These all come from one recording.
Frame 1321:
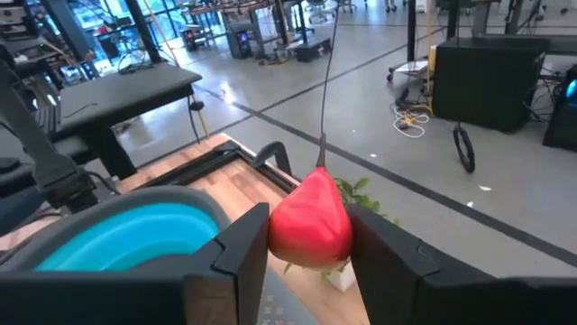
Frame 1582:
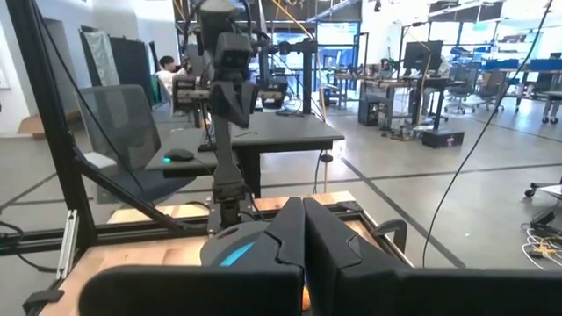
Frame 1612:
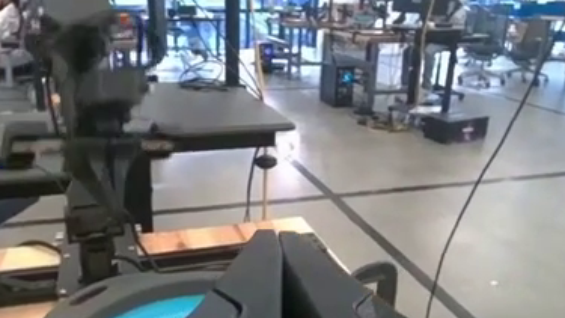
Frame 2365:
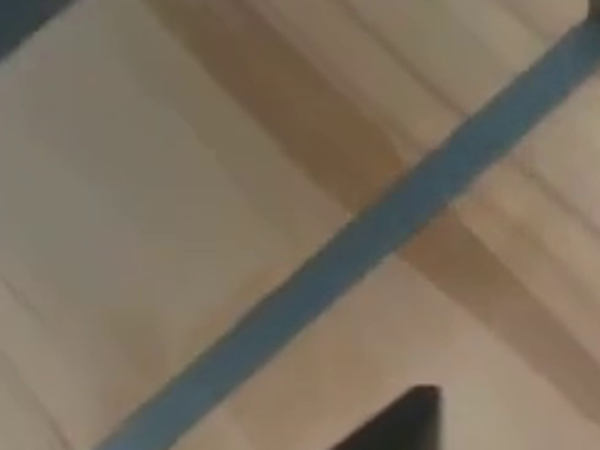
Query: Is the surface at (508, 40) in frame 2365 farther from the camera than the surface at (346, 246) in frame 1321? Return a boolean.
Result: true
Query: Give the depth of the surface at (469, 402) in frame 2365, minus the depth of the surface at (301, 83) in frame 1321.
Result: -3.41 m
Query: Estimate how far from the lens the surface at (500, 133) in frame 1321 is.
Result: 2.04 m
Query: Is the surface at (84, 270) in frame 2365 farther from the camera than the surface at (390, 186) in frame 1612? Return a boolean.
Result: false
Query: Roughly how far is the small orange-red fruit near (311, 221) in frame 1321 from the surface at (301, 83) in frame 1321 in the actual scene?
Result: 3.69 m
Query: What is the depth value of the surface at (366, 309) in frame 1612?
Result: 0.07 m
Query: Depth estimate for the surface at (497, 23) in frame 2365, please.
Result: 0.26 m
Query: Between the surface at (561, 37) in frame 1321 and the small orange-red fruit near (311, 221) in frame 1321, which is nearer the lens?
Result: the small orange-red fruit near (311, 221) in frame 1321
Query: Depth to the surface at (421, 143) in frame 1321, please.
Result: 2.13 m
